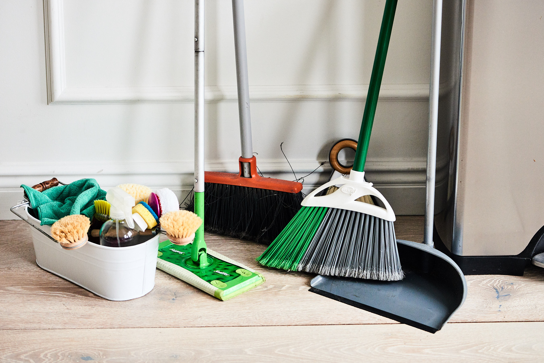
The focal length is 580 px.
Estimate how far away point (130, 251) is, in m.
1.182
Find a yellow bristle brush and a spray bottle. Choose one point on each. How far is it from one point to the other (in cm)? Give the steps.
Yellow bristle brush: pixel (180, 226), depth ~ 117.6 cm
Spray bottle: pixel (119, 220), depth ~ 118.6 cm
Difference across the image ~ 12.8 cm
Depth difference = 118.6 - 117.6 = 1.0 cm
Straight-line distance = sqrt(difference across the image**2 + depth difference**2) = sqrt(12.8**2 + 1.0**2) = 12.8 cm
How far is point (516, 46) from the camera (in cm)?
124.8
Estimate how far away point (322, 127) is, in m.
1.685
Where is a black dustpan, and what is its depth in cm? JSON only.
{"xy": [407, 294], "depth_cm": 126.1}
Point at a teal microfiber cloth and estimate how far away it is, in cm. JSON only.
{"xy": [65, 200], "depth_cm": 138.4}
